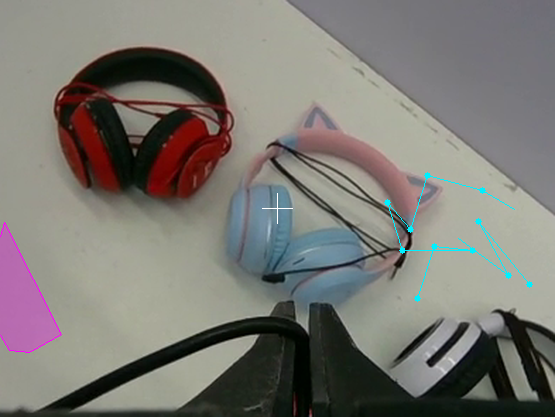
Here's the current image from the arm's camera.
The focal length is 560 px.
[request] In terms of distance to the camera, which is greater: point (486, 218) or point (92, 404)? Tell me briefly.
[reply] My answer is point (486, 218).
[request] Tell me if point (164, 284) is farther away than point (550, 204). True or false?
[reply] false
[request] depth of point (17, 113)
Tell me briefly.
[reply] 23.4 in, roughly.
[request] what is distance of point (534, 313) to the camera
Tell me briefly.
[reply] Estimated at 22.2 in.
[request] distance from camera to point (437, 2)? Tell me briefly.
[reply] 22.4 in from the camera.
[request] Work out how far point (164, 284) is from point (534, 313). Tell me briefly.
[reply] ~15.0 in
